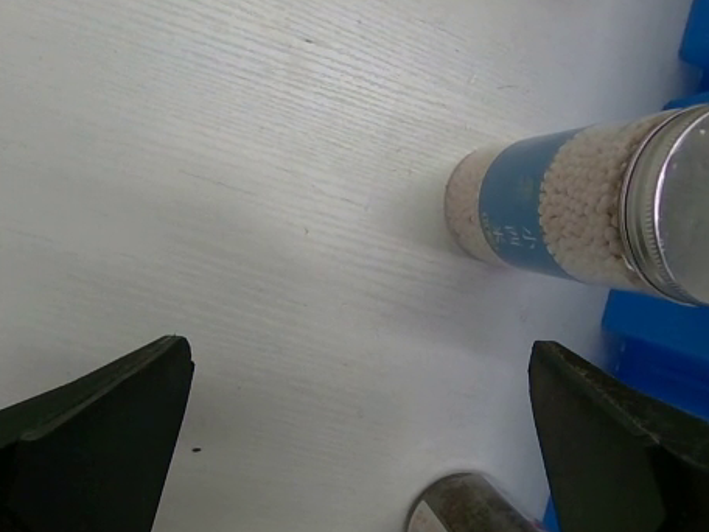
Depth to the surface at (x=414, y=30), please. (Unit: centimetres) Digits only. 29.0
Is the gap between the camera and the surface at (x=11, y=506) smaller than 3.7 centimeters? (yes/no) No.
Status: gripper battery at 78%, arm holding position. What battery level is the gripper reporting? 78%
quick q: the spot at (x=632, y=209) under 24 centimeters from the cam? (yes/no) Yes.
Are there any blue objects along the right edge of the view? Yes, there are.
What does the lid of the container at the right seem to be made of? It looks like it's made of shiny, silvery metal.
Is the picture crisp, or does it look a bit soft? A bit soft and grainy
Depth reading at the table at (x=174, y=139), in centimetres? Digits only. 27.0
